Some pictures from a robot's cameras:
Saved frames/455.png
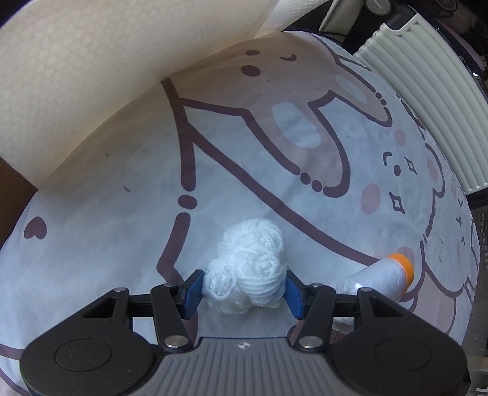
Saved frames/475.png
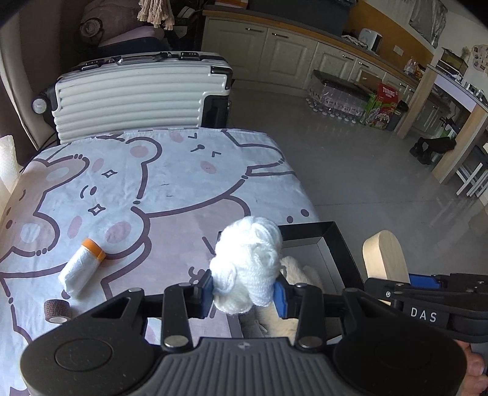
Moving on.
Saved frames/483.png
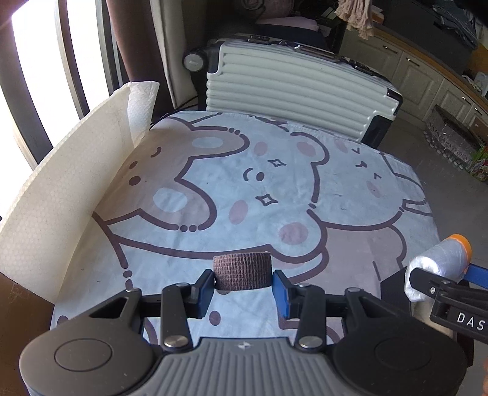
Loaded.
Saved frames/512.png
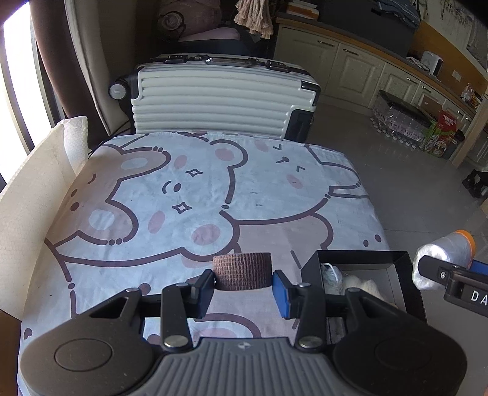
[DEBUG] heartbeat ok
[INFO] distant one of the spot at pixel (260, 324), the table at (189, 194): The table at (189, 194)
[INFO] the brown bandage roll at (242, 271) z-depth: 0.141 m
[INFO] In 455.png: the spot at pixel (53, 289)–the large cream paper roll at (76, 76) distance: 0.165 m
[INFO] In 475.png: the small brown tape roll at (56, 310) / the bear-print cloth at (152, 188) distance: 0.289 m
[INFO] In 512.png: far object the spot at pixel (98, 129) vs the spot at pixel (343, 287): The spot at pixel (98, 129)
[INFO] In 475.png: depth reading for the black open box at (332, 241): 0.367 m
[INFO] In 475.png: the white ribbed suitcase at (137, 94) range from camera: 0.447 m
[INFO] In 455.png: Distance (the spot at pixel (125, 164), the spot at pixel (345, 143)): 0.240 m
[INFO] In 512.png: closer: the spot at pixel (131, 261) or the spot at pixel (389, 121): The spot at pixel (131, 261)
